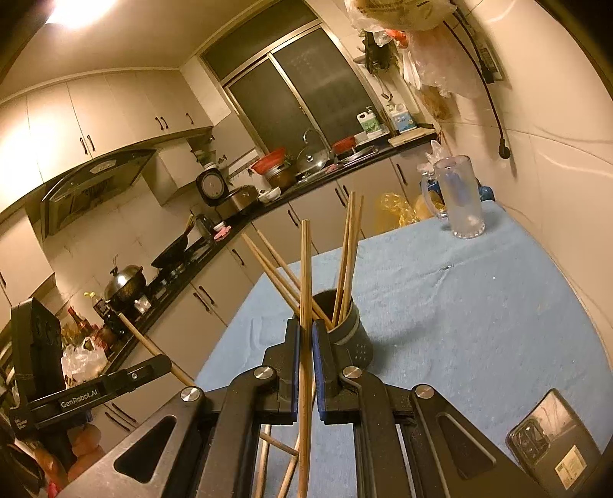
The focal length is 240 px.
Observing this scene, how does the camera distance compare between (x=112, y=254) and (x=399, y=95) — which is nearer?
(x=112, y=254)

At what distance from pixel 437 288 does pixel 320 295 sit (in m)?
0.193

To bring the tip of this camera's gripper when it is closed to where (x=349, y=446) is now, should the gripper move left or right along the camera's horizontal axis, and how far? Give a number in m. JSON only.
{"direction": "right", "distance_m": 0.052}

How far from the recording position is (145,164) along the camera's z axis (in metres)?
1.211

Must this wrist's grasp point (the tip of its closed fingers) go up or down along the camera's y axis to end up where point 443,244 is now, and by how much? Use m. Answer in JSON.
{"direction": "up", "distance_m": 0.077}

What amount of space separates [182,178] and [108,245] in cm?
74.5

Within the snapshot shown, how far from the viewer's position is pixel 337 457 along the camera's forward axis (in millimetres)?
193

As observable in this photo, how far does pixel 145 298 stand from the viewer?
94.6 centimetres

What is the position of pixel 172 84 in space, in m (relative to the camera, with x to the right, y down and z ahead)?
(-1.190, -1.649, 1.431)

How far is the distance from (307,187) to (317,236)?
0.356m

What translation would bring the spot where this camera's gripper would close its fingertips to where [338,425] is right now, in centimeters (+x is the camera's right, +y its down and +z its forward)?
(4.2, 15.5, 10.2)

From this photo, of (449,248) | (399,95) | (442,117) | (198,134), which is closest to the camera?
(449,248)

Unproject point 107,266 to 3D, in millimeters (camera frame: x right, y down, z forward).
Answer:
(-1255, 9, 1128)

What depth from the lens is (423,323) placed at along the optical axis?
29.5 centimetres

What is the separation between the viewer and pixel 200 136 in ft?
6.040

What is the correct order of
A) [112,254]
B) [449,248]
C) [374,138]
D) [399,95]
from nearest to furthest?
[449,248] < [112,254] < [399,95] < [374,138]

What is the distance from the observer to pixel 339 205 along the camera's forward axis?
4.844ft

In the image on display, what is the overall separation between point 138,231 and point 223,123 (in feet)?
4.073

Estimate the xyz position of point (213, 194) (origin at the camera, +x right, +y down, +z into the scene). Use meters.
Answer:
(-0.720, -0.567, 1.748)

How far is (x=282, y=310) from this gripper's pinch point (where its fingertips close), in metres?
0.397

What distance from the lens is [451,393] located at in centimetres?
19.0

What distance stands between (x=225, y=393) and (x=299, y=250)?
1700 millimetres

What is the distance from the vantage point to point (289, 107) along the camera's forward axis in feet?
5.610

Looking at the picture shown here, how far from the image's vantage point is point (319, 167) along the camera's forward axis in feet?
6.167

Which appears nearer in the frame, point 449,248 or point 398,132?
point 449,248

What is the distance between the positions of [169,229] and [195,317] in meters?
0.912
